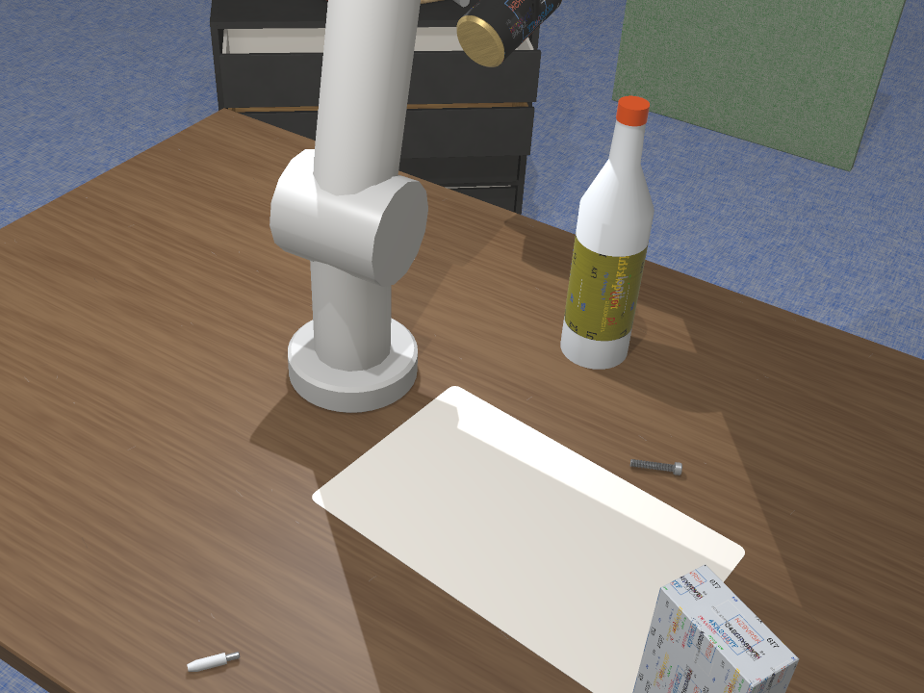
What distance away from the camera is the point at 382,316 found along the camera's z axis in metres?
1.073

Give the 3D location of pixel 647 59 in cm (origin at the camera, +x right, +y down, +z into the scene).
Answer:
(63.3, -98.2, 363.2)

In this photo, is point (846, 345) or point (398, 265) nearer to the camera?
point (398, 265)

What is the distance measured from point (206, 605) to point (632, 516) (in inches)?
15.64

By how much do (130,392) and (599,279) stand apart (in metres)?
0.501

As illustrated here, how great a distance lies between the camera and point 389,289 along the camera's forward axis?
106.7 cm

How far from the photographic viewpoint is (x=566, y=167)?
3.394 m

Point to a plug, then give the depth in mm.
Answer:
[212, 661], 852 mm

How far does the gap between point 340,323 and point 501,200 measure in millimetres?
1738

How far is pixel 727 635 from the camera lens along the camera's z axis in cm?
68.8

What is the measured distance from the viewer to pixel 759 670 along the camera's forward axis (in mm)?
669

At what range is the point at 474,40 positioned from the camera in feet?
3.867

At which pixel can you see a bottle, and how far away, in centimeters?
(610,248), 107.5 centimeters

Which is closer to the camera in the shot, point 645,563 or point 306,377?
point 645,563

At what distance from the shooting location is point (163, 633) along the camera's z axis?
2.887 feet

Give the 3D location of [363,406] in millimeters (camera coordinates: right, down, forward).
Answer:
(-101, 62, 1091)

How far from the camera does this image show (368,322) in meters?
1.063

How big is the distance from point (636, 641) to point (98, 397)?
0.595 meters

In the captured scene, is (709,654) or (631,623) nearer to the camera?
(709,654)
